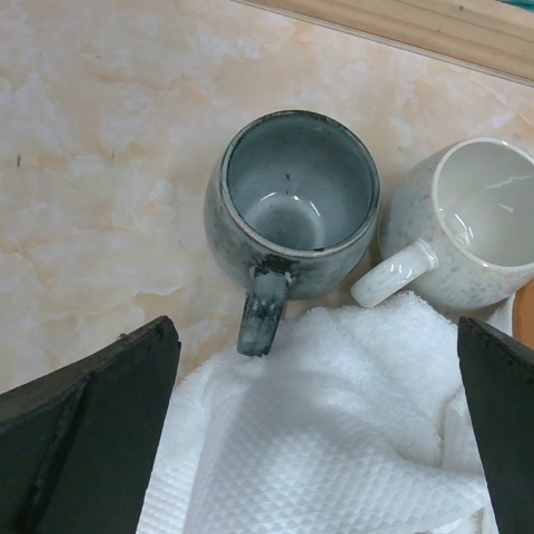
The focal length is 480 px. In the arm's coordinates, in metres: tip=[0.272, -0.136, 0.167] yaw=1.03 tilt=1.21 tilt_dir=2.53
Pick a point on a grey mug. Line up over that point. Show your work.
Grey mug: pixel (294, 188)
Spot straight below the gripper: (284, 365)
Offset right in the image ≈ 0.010 m
Offset up in the image ≈ 0.121 m
Image right, in the arm's axes = (cos(yaw), sin(yaw)) = (cos(1.03), sin(1.03)) = (0.515, 0.857)
Image up, in the arm's axes = (-sin(yaw), cos(yaw)) = (-0.857, 0.515)
Move = offset right · image right + offset up · image up = 0.010 · (0.515, 0.857) + 0.121 · (-0.857, 0.515) = (-0.099, 0.071) m
Goal = tip + move = (0.272, -0.136) + (-0.099, 0.071) = (0.173, -0.065) m
Length of the move = √((-0.099)² + 0.071²) = 0.122 m
Already lined up (within 0.02 m)? 0.122 ≥ 0.02, so no
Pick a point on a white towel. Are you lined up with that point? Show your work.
White towel: pixel (317, 444)
Spot straight below the gripper: (284, 365)
Offset right in the image ≈ 0.011 m
Offset up in the image ≈ -0.035 m
Image right, in the arm's axes = (cos(yaw), sin(yaw)) = (cos(1.03), sin(1.03)) = (0.515, 0.857)
Image up, in the arm's axes = (-sin(yaw), cos(yaw)) = (-0.857, 0.515)
Move = offset right · image right + offset up · image up = 0.011 · (0.515, 0.857) + (-0.035) · (-0.857, 0.515) = (0.036, -0.009) m
Goal = tip + move = (0.272, -0.136) + (0.036, -0.009) = (0.308, -0.145) m
Length of the move = √(0.036² + (-0.009)²) = 0.037 m
Lined up (within 0.02 m)? 0.037 ≥ 0.02, so no
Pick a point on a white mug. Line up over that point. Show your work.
White mug: pixel (471, 221)
Spot straight below the gripper: (284, 365)
Offset right in the image ≈ 0.130 m
Offset up in the image ≈ 0.105 m
Image right, in the arm's axes = (cos(yaw), sin(yaw)) = (cos(1.03), sin(1.03)) = (0.515, 0.857)
Image up, in the arm's axes = (-sin(yaw), cos(yaw)) = (-0.857, 0.515)
Move = offset right · image right + offset up · image up = 0.130 · (0.515, 0.857) + 0.105 · (-0.857, 0.515) = (-0.023, 0.165) m
Goal = tip + move = (0.272, -0.136) + (-0.023, 0.165) = (0.249, 0.029) m
Length of the move = √((-0.023)² + 0.165²) = 0.167 m
Already lined up (within 0.02 m)? 0.167 ≥ 0.02, so no
